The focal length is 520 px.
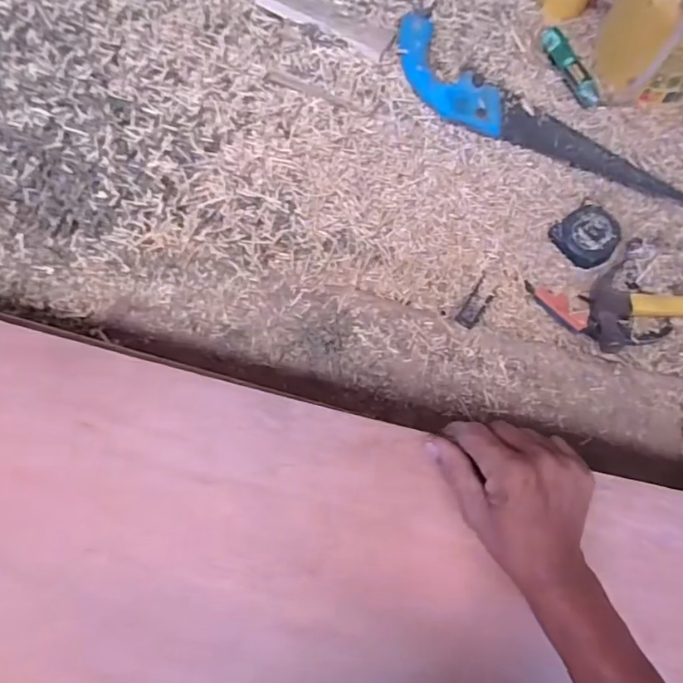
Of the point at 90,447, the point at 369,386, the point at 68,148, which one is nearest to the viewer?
the point at 90,447

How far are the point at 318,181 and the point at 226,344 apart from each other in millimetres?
255

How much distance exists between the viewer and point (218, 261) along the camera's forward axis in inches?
29.07

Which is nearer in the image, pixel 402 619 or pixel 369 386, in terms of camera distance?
pixel 402 619

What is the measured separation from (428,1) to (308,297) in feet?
1.402

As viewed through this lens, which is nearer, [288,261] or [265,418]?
[265,418]

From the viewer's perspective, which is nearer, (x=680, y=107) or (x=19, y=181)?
(x=680, y=107)

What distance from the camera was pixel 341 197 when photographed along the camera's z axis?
2.395ft

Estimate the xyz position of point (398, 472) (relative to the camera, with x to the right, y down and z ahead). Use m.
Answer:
(0.050, 0.113, 0.433)

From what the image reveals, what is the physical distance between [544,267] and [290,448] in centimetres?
44.1

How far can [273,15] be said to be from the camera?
728 millimetres

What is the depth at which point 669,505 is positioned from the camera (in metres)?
0.413

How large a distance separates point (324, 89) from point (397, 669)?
2.251ft

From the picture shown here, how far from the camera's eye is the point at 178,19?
0.759 meters

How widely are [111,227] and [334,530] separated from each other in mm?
520

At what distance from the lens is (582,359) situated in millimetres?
667

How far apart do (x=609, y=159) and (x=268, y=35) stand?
47.9cm

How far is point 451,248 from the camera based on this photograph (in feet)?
2.342

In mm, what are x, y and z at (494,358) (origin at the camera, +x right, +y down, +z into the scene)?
(204, 24, 670)

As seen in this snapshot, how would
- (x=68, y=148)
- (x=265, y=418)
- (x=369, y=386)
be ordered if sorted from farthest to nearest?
(x=68, y=148) → (x=369, y=386) → (x=265, y=418)

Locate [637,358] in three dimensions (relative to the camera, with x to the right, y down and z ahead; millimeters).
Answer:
(399, 24, 662)

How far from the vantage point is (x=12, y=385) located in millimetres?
525

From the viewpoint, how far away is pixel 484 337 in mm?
678
